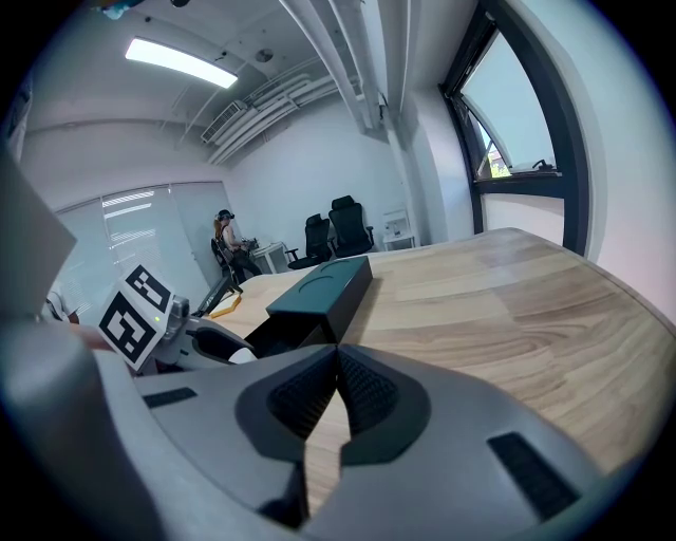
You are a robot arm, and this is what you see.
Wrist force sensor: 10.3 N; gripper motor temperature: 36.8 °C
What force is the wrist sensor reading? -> The wrist force sensor reads 10.3 N.
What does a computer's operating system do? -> It manages the computer's hardware and lets other programs run on it.
Is pixel <329, 255> nearer to the point the photo was taken from than pixel <365, 339>? Reply YES or NO. -> NO.
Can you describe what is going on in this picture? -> A gripper is held over a wooden table beside a dark green box, with a second device carrying printed markers on the left and office chairs and a seated person in the background.
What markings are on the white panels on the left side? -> They have black and white square patterns, like fiducial markers.
Is pixel <348, 253> located more distant from the camera compared to pixel <261, 262>? Reply YES or NO. -> NO.
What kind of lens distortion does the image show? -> Strong fisheye distortion
Which is further into the scene, pixel <407, 200> or the box at pixel <322, 284>? -> pixel <407, 200>
